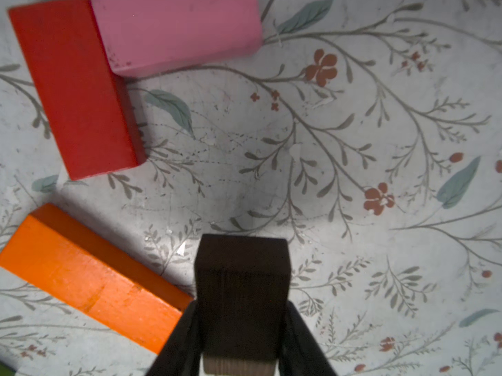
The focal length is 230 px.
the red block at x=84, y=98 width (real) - 3 centimetres
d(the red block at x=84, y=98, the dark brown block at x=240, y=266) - 8 centimetres
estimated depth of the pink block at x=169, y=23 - 9 centimetres
